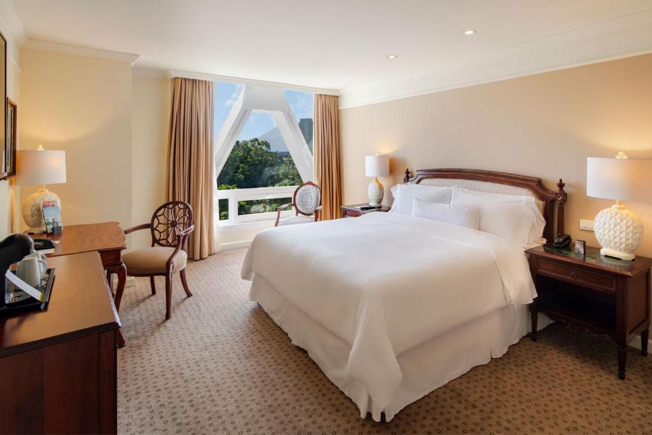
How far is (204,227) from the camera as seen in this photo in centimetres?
521

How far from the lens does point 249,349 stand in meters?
2.77

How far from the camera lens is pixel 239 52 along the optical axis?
3.87 m

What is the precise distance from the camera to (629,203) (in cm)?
280

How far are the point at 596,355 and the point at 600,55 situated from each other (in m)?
2.49

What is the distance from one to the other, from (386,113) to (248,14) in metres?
2.85

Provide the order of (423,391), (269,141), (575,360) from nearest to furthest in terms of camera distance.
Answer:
1. (423,391)
2. (575,360)
3. (269,141)

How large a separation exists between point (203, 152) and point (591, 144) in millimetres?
4658

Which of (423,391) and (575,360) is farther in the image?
(575,360)

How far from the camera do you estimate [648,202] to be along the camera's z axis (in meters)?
2.61

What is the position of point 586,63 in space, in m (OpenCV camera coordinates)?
(2.30, -1.36, 3.02)

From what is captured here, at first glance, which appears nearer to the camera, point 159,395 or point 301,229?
point 159,395

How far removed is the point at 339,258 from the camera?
8.25 ft

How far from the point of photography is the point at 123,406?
2.12 metres

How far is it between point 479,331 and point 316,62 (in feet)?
11.4

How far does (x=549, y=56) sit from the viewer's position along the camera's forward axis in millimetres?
3270

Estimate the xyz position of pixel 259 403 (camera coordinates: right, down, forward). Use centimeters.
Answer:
(-42, 117, 216)

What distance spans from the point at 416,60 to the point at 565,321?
10.2 feet

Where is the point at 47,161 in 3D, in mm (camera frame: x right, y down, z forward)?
(-2505, -504, 3082)

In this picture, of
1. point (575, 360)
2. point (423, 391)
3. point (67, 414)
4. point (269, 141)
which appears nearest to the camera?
point (67, 414)

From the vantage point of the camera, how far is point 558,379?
2.37 m

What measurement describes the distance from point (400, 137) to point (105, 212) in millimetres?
3951

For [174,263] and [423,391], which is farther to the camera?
[174,263]
